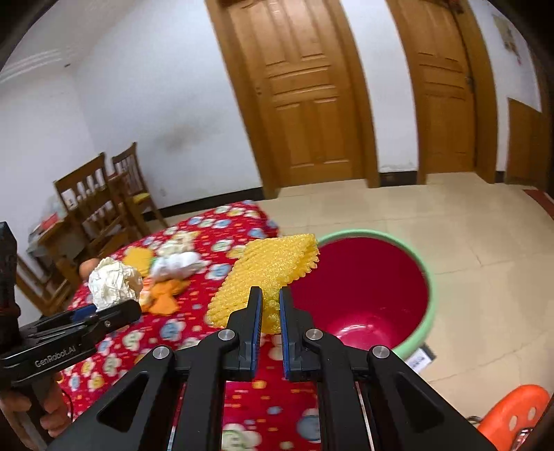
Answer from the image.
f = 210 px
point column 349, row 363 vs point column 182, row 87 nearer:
point column 349, row 363
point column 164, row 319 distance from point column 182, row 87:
1.86 m
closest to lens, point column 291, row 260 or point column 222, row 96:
point column 291, row 260
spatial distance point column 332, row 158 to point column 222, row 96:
1.06 m
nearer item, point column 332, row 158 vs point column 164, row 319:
point column 164, row 319
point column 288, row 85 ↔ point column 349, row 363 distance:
1.86 m
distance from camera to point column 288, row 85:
1.41 m
